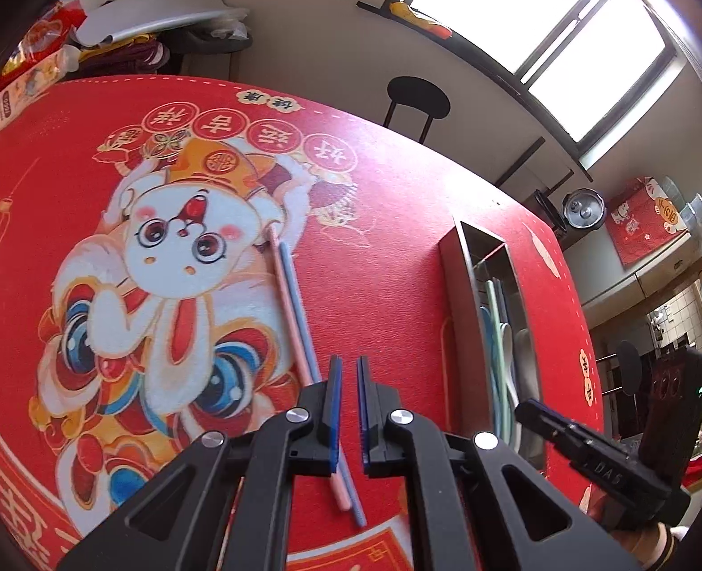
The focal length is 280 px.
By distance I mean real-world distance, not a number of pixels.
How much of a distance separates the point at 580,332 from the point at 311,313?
544 millimetres

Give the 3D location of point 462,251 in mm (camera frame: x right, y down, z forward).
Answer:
(111, -34, 259)

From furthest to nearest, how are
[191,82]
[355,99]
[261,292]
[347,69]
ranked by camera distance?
[355,99] > [347,69] > [191,82] > [261,292]

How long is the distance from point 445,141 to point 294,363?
4.211 ft

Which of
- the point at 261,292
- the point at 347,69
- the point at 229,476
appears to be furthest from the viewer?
the point at 347,69

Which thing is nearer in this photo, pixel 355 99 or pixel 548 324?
pixel 548 324

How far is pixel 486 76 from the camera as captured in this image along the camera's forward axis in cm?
79.6

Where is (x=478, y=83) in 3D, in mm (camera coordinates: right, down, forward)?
(537, -849, 835)

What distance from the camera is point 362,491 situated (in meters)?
0.15

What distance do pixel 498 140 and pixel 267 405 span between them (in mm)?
1425

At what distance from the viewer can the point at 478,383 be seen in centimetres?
20.3

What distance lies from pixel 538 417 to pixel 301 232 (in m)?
0.24

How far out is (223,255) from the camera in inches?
7.73

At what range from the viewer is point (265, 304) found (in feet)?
0.63

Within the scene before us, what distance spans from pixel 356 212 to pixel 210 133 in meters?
0.20

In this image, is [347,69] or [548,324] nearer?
[548,324]

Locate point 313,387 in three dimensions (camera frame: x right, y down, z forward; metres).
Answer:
(-0.014, 0.038, 0.097)

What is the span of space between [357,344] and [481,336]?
105 millimetres

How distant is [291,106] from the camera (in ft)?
1.12

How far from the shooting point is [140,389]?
12.8cm

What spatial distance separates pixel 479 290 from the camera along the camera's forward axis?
0.30 metres

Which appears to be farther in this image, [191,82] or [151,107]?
[191,82]

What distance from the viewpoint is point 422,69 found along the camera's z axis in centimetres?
81.9
